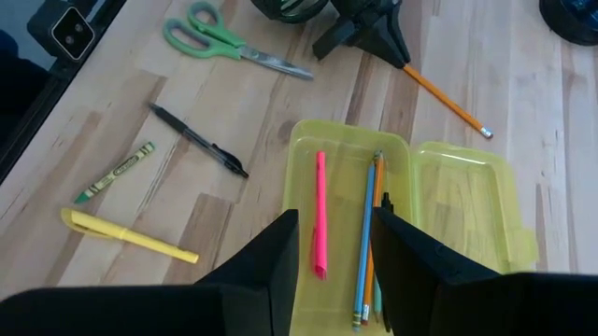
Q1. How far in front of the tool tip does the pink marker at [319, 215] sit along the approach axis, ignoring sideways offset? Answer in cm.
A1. roughly 18.7cm

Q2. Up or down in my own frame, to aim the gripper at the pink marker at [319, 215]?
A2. down

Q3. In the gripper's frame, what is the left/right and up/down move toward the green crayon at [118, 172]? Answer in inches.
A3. 8.0in left, 2.3in down

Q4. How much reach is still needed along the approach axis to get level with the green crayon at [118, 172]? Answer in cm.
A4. roughly 19.3cm

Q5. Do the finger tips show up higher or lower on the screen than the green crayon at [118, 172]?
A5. lower

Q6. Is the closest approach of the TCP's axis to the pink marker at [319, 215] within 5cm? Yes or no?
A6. no

